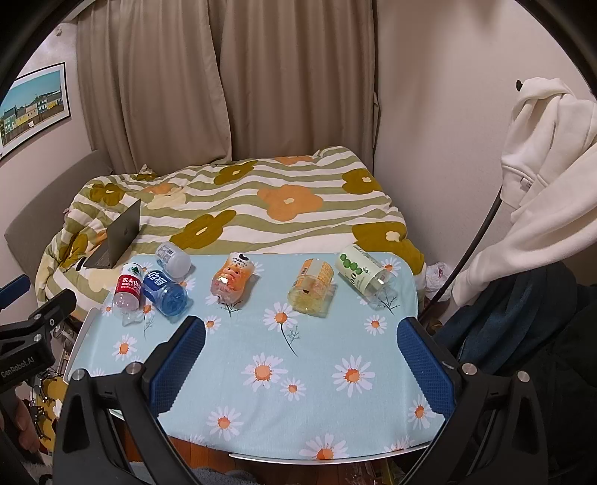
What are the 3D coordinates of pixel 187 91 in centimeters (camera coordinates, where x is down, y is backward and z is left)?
(-103.6, -106.1, 71.7)

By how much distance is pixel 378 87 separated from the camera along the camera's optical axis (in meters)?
1.119

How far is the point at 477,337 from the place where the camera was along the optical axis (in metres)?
0.235

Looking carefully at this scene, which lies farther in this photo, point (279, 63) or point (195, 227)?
point (279, 63)

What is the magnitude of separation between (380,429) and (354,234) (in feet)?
1.738

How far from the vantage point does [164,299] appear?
348 mm

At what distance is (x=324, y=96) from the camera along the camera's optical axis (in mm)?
1268

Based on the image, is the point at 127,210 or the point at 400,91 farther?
the point at 400,91

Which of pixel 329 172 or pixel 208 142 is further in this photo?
pixel 208 142

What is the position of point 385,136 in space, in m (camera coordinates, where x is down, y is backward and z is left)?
(-0.715, -1.198, -0.522)

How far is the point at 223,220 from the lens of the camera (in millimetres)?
881

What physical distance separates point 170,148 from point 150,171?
314mm

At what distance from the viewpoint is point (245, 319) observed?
1.255 feet

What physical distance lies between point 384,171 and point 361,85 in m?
0.614

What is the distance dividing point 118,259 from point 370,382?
3.430 feet

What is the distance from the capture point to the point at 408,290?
0.389 metres

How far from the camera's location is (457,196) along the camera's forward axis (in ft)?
2.183

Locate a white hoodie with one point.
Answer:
(540, 168)
